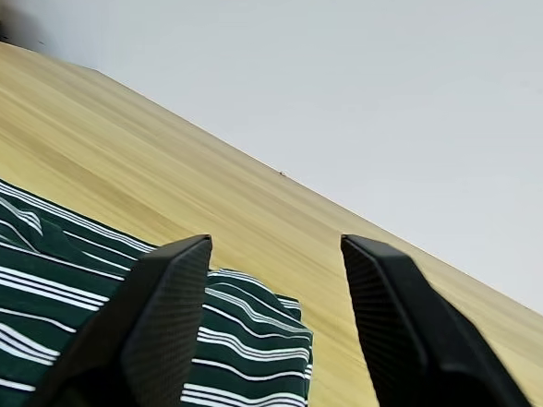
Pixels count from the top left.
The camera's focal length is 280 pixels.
- How much distance lies between the striped cloth at (x=67, y=307) and the point at (x=193, y=325), point to point? I need it in centimetres. Answer in a sentence.
- They're about 13.5 cm apart.
- Can you tell me whether the striped cloth at (x=67, y=307) or the point at (x=425, y=239) is closer to the camera? Tell me briefly.
- The striped cloth at (x=67, y=307), by the look of it.
- Which one is deeper in the image, the point at (x=283, y=209) or the point at (x=524, y=296)? Tell me briefly.
- Probably the point at (x=524, y=296).
- Measure the straight-line distance from the point at (x=283, y=209) to the point at (x=260, y=159). I need it in centimetres. Tell me briefly.
- About 25.2 cm apart.
